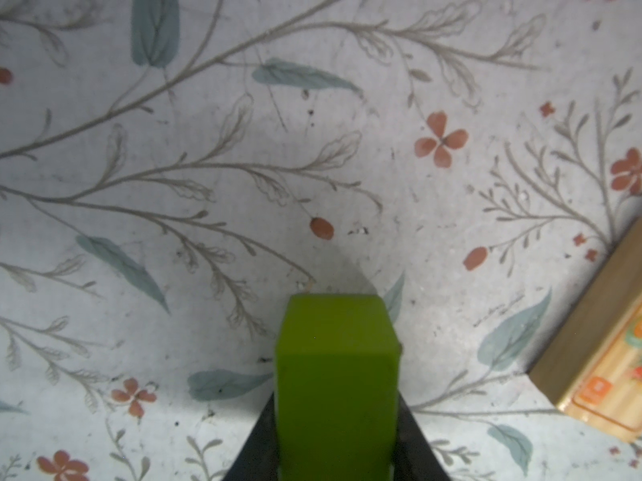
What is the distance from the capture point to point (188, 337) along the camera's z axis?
96mm

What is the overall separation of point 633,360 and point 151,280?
0.488 feet

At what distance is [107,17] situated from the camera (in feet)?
0.248

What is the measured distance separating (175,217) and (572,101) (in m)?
0.121

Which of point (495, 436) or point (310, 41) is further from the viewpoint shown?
point (495, 436)

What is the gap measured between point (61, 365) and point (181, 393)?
1.68 inches

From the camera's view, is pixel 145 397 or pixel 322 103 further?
pixel 145 397

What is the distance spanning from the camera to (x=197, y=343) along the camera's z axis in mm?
96

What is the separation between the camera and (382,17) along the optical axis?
71 millimetres

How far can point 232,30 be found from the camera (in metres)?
0.074

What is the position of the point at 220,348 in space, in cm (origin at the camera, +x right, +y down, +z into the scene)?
(-3.5, 3.5, 9.6)

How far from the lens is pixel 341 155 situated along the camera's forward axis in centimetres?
8.0

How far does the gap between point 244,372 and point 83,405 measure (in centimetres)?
6.3

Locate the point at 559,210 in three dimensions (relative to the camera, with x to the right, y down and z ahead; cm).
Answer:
(7.3, -0.9, 7.9)

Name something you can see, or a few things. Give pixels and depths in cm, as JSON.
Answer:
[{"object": "lime-green block", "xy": [336, 366], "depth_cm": 6.2}]

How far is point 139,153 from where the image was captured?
3.27 inches

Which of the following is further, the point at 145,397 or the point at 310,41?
the point at 145,397

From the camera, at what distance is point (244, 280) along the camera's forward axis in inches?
3.55
